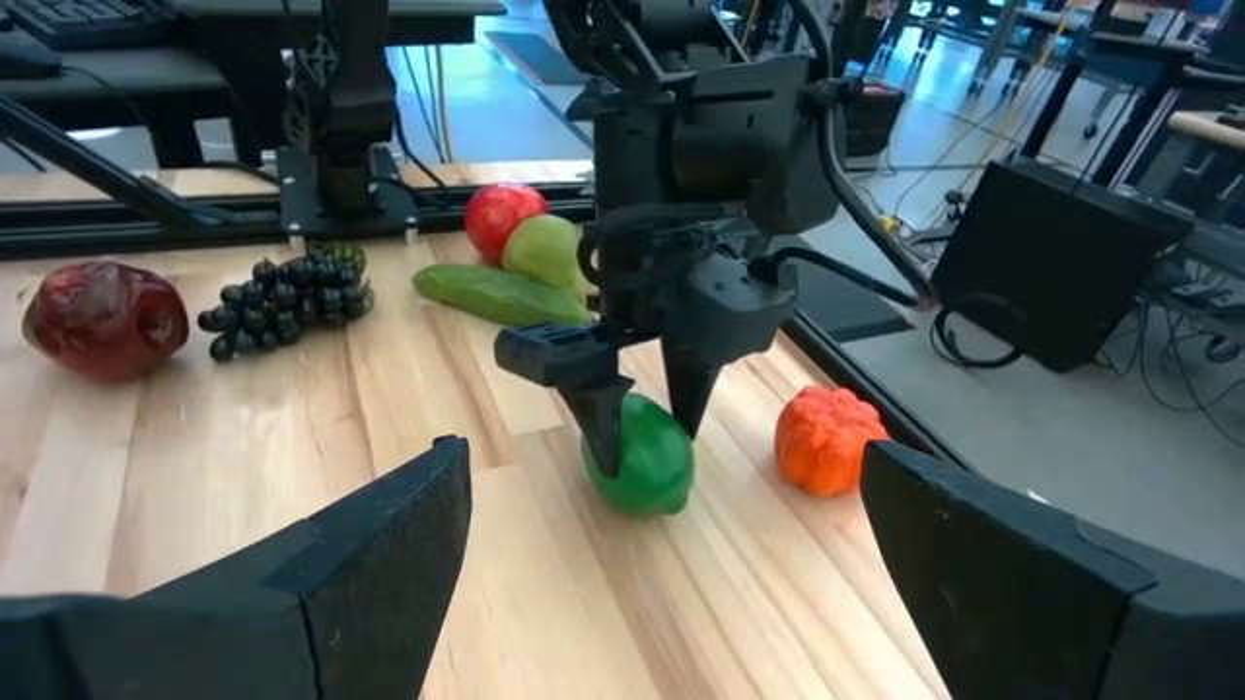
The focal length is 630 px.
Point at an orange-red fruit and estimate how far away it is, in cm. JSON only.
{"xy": [823, 438], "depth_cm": 42.8}
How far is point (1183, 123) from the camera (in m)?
2.11
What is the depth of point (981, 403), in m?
2.08
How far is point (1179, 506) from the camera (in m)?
1.82
